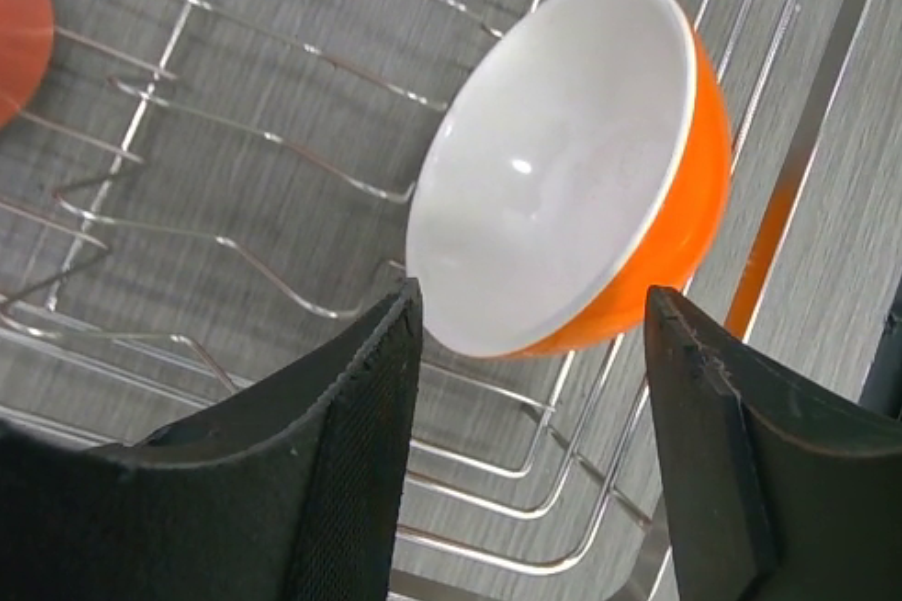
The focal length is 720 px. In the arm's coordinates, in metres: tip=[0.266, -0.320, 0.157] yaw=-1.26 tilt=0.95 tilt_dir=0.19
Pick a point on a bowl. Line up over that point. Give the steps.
Bowl: pixel (10, 10)
Where the gripper would land: (503, 283)
Error right in the picture ≈ -0.144 m
Error up in the picture ≈ 0.080 m
Picture right, in the arm's axes = (cos(yaw), sin(yaw)) = (cos(-1.26), sin(-1.26)) = (0.306, -0.952)
Picture up, in the arm's axes = (-sin(yaw), cos(yaw)) = (0.952, 0.306)
Move = error right × picture right + error up × picture up = -0.144 × (0.306, -0.952) + 0.080 × (0.952, 0.306) = (0.032, 0.162) m
Target = tip + move = (0.266, -0.320) + (0.032, 0.162) = (0.298, -0.158) m
Distance to move = √(0.032² + 0.162²) = 0.165 m
Lined up to begin with (within 0.02 m)? 0.165 ≥ 0.02, so no
